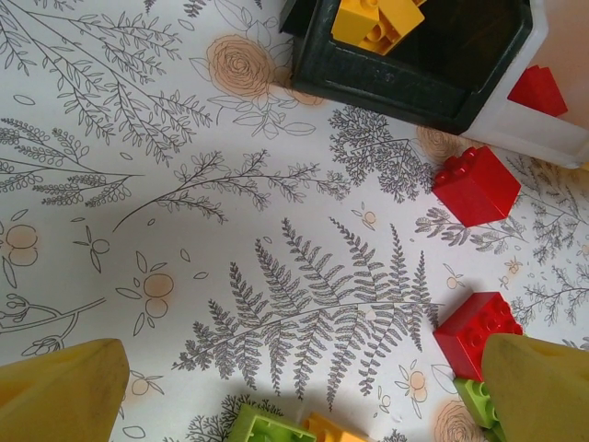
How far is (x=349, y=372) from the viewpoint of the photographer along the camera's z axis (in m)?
0.194

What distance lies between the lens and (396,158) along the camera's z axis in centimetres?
23.8

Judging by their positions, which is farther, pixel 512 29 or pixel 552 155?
pixel 552 155

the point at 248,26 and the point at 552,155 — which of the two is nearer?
the point at 248,26

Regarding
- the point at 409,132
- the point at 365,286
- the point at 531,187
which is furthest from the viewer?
the point at 531,187

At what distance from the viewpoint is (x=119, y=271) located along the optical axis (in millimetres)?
159

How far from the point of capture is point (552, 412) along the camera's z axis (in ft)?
0.228

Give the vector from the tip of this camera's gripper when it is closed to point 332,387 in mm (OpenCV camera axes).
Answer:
(17, 53, 95)

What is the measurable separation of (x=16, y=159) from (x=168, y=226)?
6.9 centimetres

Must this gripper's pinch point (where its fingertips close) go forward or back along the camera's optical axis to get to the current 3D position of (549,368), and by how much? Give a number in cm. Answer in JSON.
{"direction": "back", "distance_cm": 2.3}

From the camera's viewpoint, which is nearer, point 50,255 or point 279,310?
point 50,255

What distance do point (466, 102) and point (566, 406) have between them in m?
0.188

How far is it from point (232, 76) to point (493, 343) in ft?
0.593

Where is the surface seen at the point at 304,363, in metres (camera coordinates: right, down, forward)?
(0.003, 0.073, 0.185)

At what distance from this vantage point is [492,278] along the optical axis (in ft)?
0.828

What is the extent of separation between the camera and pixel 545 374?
71 millimetres

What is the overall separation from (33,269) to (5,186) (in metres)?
0.037

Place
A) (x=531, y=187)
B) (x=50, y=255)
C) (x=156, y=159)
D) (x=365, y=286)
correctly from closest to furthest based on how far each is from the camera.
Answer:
(x=50, y=255)
(x=156, y=159)
(x=365, y=286)
(x=531, y=187)

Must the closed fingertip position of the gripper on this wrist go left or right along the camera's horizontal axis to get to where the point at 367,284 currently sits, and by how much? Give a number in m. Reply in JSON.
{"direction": "right", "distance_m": 0.039}

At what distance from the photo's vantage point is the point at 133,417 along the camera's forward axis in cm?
15.0

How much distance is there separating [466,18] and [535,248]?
177 millimetres

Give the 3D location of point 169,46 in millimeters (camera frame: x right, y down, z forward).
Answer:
(-68, -94, 190)

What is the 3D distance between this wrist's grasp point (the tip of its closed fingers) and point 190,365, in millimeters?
91

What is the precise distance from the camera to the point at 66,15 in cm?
17.2

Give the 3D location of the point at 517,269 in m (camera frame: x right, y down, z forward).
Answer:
(0.164, 0.036, 0.265)

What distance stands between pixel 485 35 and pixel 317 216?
0.147 metres

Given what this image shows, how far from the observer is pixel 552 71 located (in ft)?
0.966
